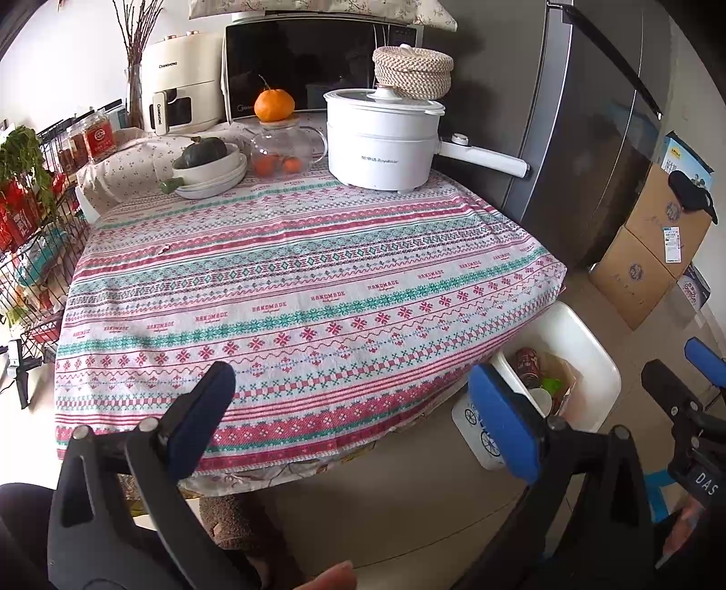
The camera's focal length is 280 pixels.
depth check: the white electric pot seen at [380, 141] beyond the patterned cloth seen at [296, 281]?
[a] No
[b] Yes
[b]
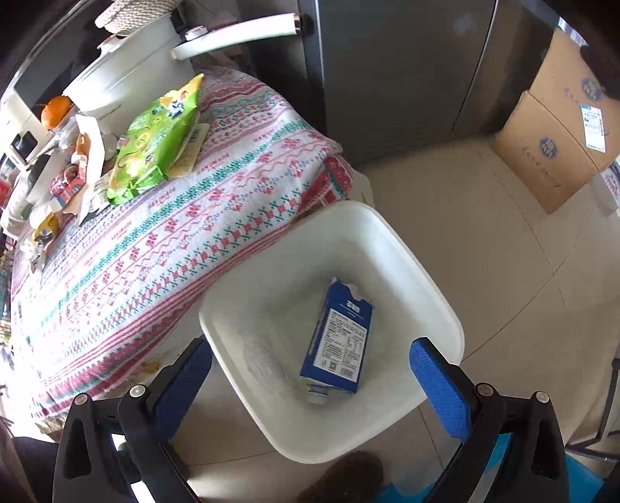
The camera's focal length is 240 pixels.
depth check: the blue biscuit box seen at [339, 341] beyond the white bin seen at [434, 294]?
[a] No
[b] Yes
[b]
